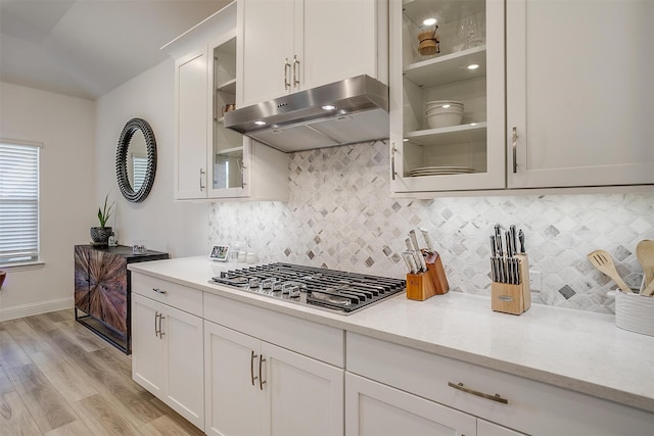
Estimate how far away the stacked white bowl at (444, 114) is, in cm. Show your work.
Edge pixels: (425, 114), (463, 114)
Real span parallel to the image plane ~ 16.2 cm
Apparent span = 463 - 425 = 38 px
Focal length ~ 340 px
Depth = focal length * real span / apparent span = 340 * 16.2 / 38 = 144.9 cm
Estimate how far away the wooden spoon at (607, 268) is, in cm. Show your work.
Edge pixels: (592, 251), (632, 292)
Real span parallel to the image plane ~ 20.9 cm
Apparent span = sqrt((632 - 592)**2 + (292 - 251)**2) = 57 px
Depth = focal length * real span / apparent span = 340 * 20.9 / 57 = 124.7 cm
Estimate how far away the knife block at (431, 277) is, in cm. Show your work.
Edge pixels: (422, 250), (422, 301)
Real span parallel to the image plane ~ 23.4 cm
Apparent span = 301 - 250 = 51 px
Depth = focal length * real span / apparent span = 340 * 23.4 / 51 = 156.0 cm
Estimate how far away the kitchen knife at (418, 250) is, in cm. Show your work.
Edge pixels: (411, 229), (424, 271)
Real span parallel to the image plane ~ 19.8 cm
Apparent span = sqrt((424 - 411)**2 + (271 - 229)**2) = 44 px
Depth = focal length * real span / apparent span = 340 * 19.8 / 44 = 153.0 cm
